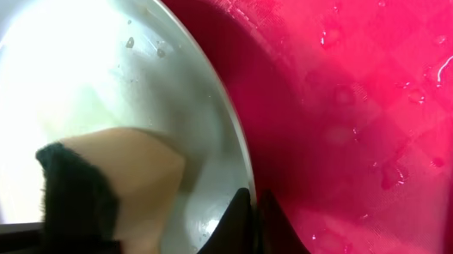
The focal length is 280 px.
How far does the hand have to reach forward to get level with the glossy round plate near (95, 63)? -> 45 mm.
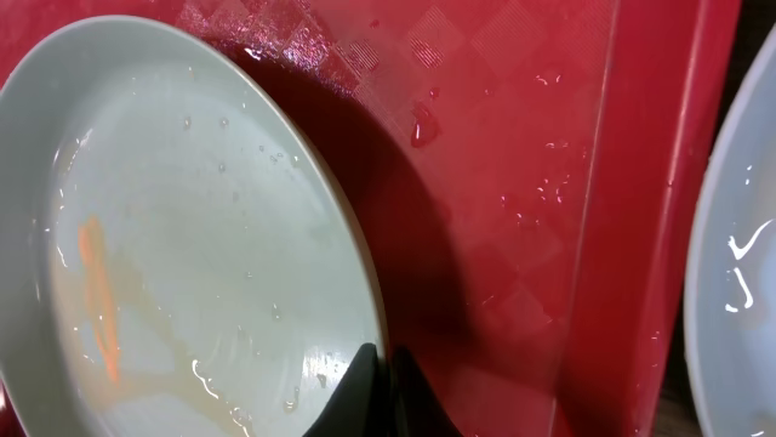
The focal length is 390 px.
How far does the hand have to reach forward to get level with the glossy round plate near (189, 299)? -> 35 mm.
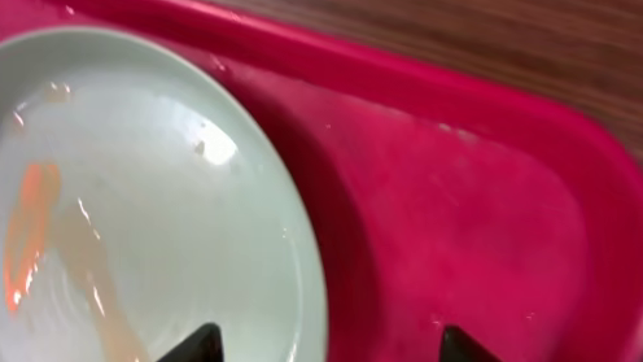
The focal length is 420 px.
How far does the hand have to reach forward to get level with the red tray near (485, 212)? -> 47 mm.
